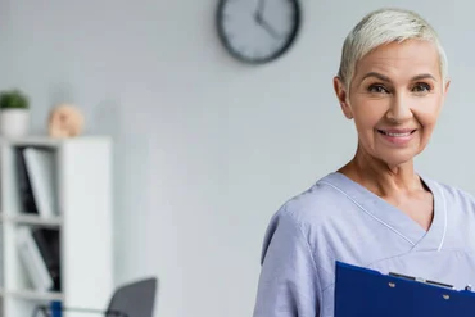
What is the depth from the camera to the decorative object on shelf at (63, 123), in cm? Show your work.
Edges: (47, 121), (84, 121)
Real size across the line of sight ≈ 15.0 cm
Size in pixels = 84 - 47 = 37 px
Focal length ≈ 850 px
Depth = focal length × real size / size in pixels = 850 × 15.0 / 37 = 344.6 cm
